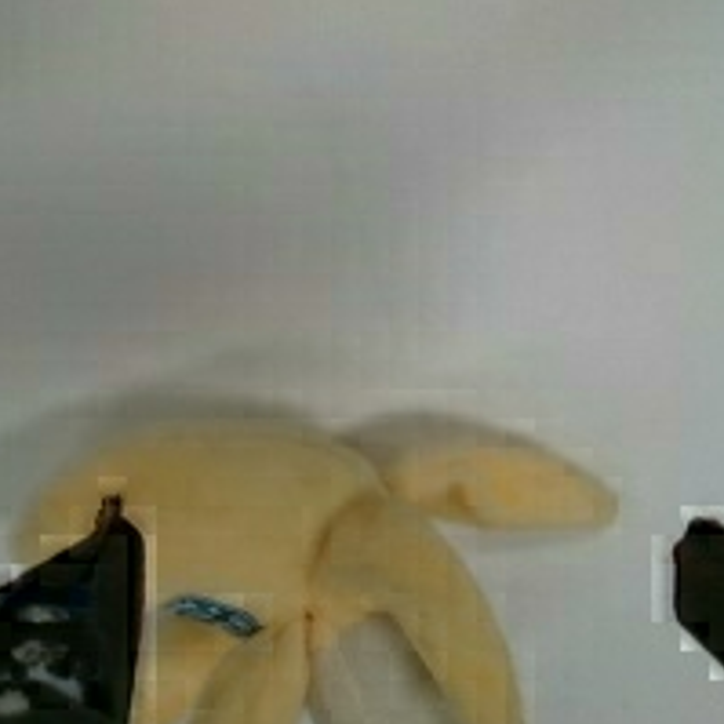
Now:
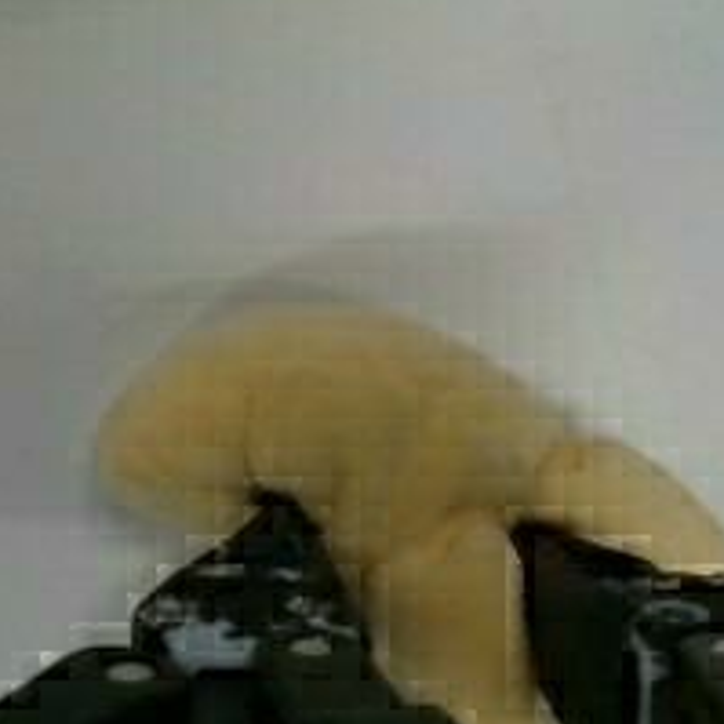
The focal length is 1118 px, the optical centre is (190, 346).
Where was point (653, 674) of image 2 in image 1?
on the gripper
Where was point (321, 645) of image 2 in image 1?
on the gripper
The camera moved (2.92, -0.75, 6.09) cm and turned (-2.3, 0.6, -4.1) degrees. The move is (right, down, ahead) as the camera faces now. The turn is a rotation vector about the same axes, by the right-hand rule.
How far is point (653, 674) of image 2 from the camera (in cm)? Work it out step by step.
Same point in image 1: it moves with the camera, so can't triangulate
Estimated depth ≈ 12.2 cm
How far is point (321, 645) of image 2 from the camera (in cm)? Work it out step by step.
Same point in image 1: it moves with the camera, so can't triangulate
Estimated depth ≈ 11.3 cm
